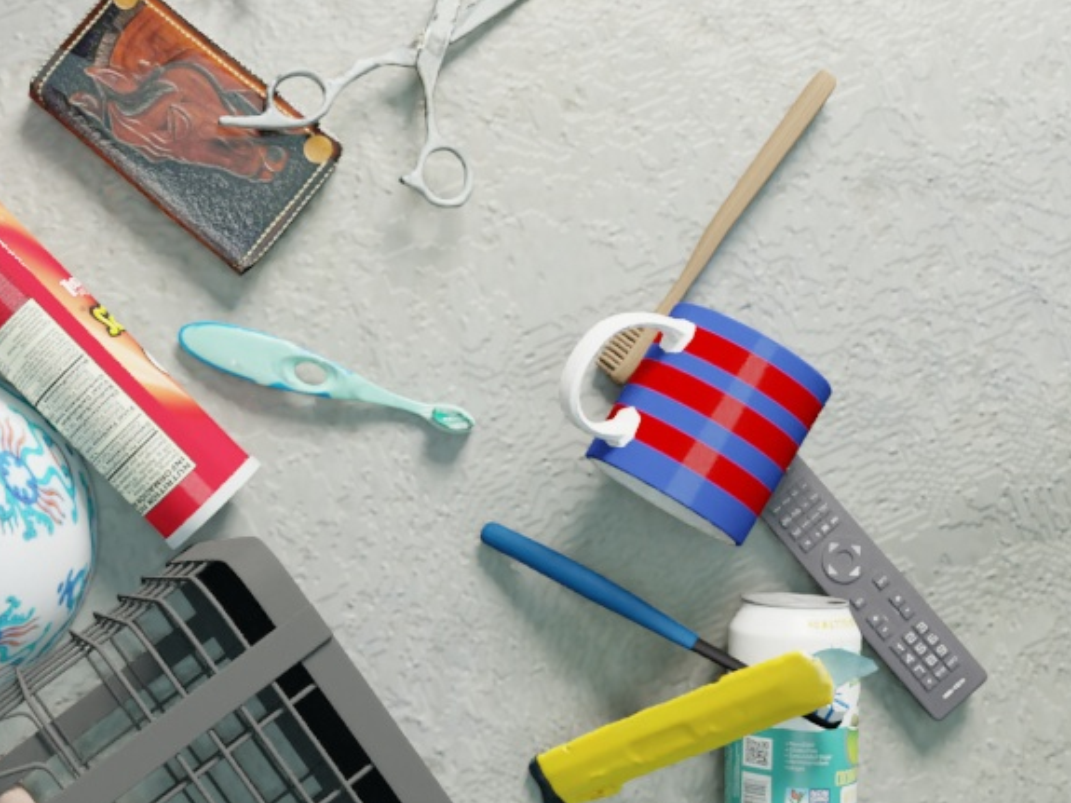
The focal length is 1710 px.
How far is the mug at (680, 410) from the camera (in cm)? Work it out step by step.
Edge pixels: (573, 348), (785, 475)
Real size ≈ 10.3 cm
Size in the image = sqrt((785 - 573)^2 + (475 - 348)^2) = 247 px
Distance = focal length * real size / size in the image = 1710 * 10.3 / 247 = 71.3 cm
